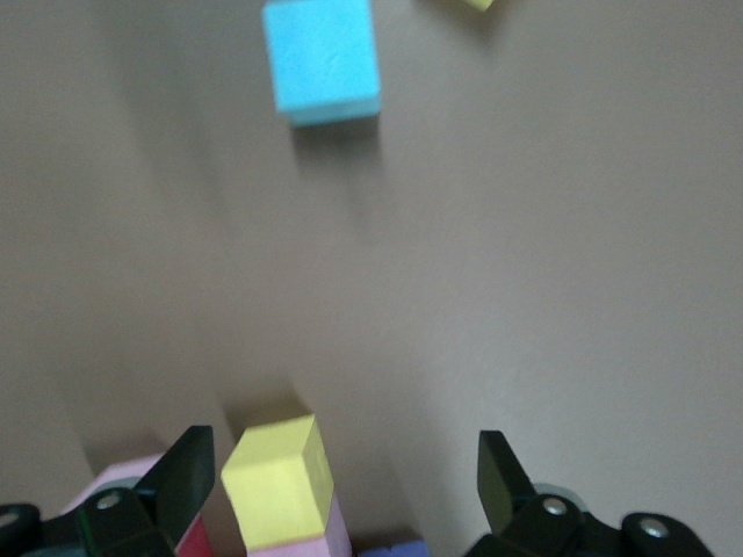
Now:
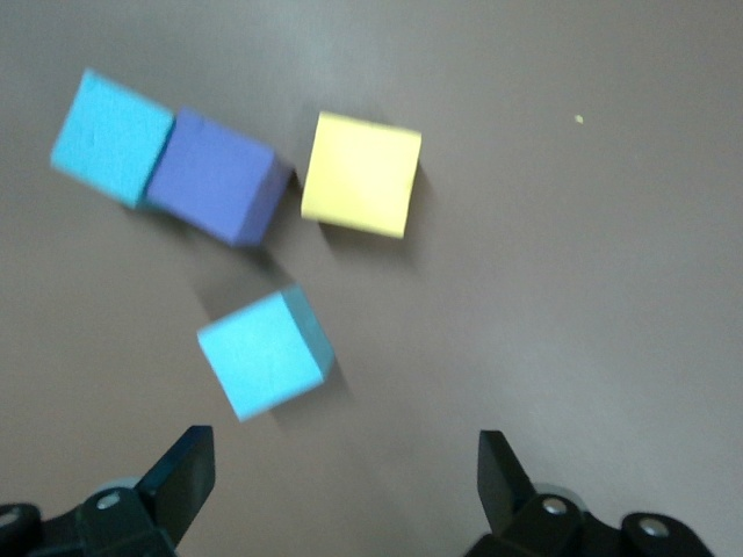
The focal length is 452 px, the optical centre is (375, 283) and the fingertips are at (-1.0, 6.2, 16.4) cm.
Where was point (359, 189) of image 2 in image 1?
out of view
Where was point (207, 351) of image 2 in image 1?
[269, 22]
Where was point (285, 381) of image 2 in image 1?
[340, 85]
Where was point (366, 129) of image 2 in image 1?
out of view
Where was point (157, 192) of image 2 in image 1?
out of view
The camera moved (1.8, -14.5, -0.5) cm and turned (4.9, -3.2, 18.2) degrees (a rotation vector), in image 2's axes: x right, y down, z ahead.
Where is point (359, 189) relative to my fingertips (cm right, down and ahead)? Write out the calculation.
Same point in image 1: out of view, so can't triangulate
Estimated depth ~ 26.3 cm
Right of the camera = (x - centre x) * depth / focal length = (359 - 375) * 26.3 / 452 = -0.9 cm
Down from the camera = (y - centre y) * depth / focal length = (189 - 283) * 26.3 / 452 = -5.5 cm
From the fingertips = (right, down, depth) - fingertips = (-0.9, -5.5, 26.3) - (-1.0, 6.2, 16.4) = (0.1, -11.7, 9.9) cm
Is that point where the fingertips would close? no
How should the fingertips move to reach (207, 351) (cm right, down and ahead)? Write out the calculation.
Same point in image 1: (269, 22)
Lens distortion: small
Corrected for the turn = (269, 22) rotated by (-4.9, 3.2, -18.2) degrees = (233, 113)
Shift in y = 113 - 351 = -238 px
Pixels from centre = 113 - 283 = -170 px
Depth = (focal length * move down - pixels from centre * move ahead) / shift = (452 * (-14.5) - (-170) * (-0.5)) / (-238) = (-6554 - 85) / (-238) = -6639 / (-238) = 27.9 cm
Right of the camera = (x - centre x) * depth / focal length = (207 - 375) * 27.9 / 452 = -10.4 cm
Down from the camera = (y - centre y) * depth / focal length = (351 - 283) * 27.9 / 452 = 4.2 cm
From the fingertips = (right, down, depth) - fingertips = (-10.4, 4.2, 27.9) - (-1.0, 6.2, 16.4) = (-9.4, -2.0, 11.5) cm
Is that point where the fingertips would close? no
